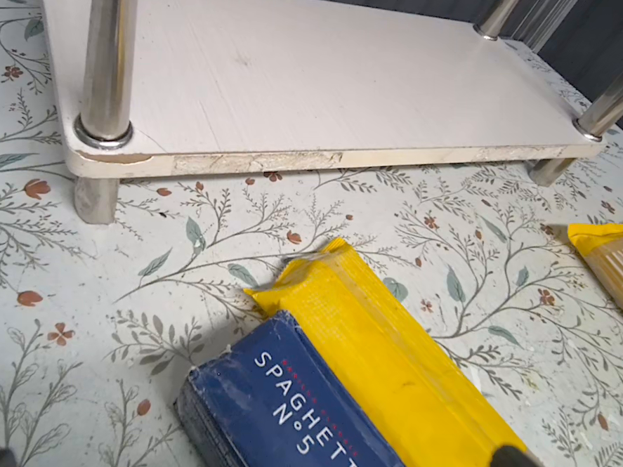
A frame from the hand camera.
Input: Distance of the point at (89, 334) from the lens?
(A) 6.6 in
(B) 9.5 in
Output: (B) 9.5 in
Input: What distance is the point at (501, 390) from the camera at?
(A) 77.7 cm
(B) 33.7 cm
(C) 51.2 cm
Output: (B) 33.7 cm
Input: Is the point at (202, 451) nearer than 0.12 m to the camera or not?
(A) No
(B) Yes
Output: (A) No
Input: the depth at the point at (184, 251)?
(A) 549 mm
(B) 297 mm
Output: (B) 297 mm
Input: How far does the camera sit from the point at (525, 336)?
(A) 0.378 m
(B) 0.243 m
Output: (A) 0.378 m
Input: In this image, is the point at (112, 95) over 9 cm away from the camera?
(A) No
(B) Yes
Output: (B) Yes
